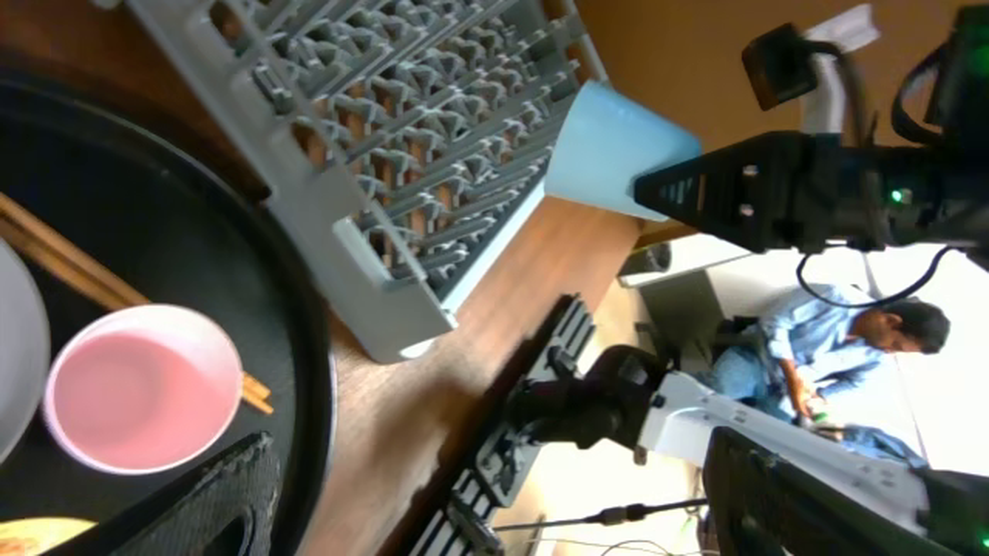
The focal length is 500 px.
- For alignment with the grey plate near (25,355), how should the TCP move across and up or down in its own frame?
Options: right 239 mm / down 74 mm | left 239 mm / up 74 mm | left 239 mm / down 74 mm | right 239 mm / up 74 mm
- left 239 mm / down 74 mm
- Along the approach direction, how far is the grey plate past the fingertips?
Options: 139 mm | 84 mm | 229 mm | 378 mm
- 139 mm
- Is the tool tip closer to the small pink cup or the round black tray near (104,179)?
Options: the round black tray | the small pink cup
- the small pink cup
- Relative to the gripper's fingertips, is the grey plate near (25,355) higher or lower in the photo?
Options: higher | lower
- higher
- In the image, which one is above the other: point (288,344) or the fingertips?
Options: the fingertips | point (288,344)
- point (288,344)
